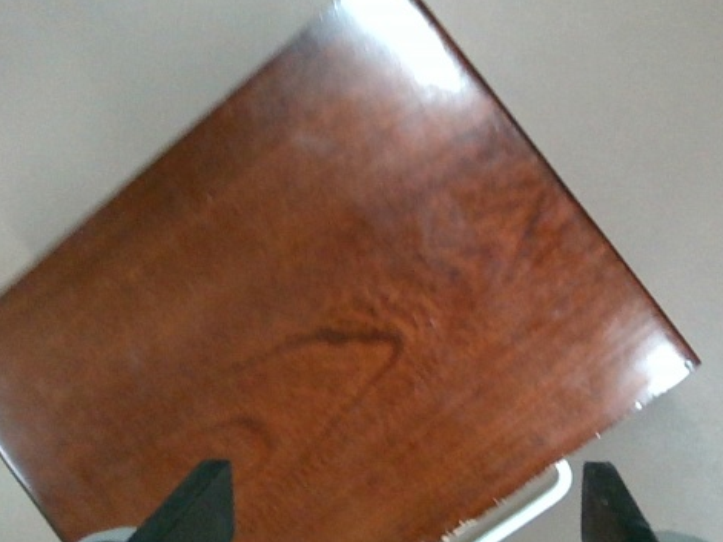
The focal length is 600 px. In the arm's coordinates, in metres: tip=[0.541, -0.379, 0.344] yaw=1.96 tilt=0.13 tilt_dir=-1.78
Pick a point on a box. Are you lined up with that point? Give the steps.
Box: at (332, 307)
Going straight down, the gripper lands at: (453, 383)
Offset right in the image: about -0.063 m
Offset up in the image: about 0.040 m
Image right, in the arm's axes = (cos(yaw), sin(yaw)) = (cos(1.96), sin(1.96)) = (-0.379, 0.925)
Image up, in the arm's axes = (-sin(yaw), cos(yaw)) = (-0.925, -0.379)
Move = offset right * image right + offset up * image up = -0.063 * (-0.379, 0.925) + 0.040 * (-0.925, -0.379) = (-0.013, -0.073) m
New position = tip + move = (0.541, -0.379) + (-0.013, -0.073) = (0.528, -0.452) m
Length of the move = sqrt((-0.013)^2 + (-0.073)^2) = 0.074 m
Lined up (within 0.02 m)? 0.074 >= 0.02, so no
